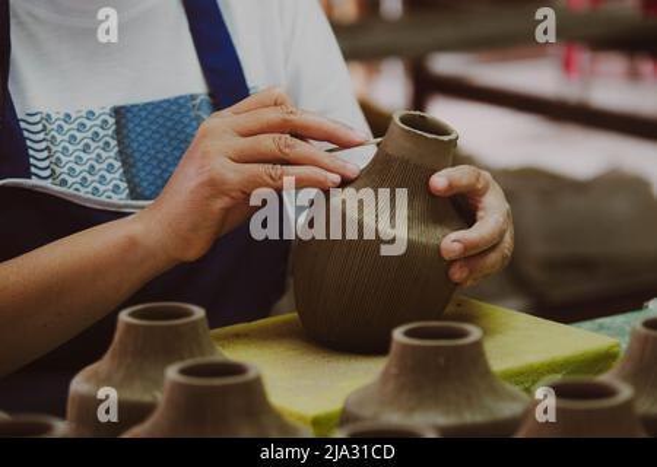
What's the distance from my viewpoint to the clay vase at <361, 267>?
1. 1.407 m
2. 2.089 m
1.
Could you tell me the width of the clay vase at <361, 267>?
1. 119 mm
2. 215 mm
1.
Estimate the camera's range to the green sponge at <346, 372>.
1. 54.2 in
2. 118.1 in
1.
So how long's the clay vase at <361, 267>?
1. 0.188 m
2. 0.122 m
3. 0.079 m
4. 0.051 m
1.
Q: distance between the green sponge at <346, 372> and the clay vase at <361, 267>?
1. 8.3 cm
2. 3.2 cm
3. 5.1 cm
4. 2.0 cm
1.
